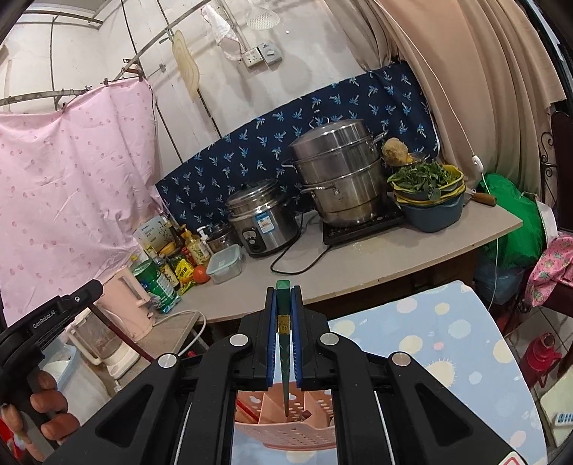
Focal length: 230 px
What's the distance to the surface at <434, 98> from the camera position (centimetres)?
67.7 centimetres
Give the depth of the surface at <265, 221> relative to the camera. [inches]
33.5 inches
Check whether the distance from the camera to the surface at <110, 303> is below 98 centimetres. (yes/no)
yes
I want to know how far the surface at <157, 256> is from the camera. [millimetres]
965 millimetres
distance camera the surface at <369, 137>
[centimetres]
63.6 centimetres
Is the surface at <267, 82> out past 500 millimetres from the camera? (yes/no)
yes
